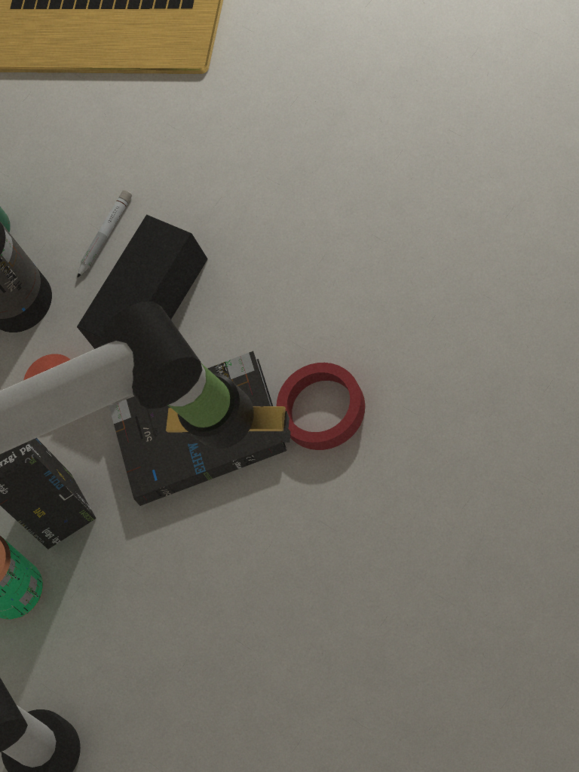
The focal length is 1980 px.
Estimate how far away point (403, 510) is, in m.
2.252
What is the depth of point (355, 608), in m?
2.219
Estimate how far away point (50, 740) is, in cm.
219.3
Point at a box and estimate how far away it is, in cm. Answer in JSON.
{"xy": [146, 275], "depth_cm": 238.4}
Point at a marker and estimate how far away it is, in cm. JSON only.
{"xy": [104, 231], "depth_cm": 249.4}
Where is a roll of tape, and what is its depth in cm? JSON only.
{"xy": [340, 429], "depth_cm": 228.7}
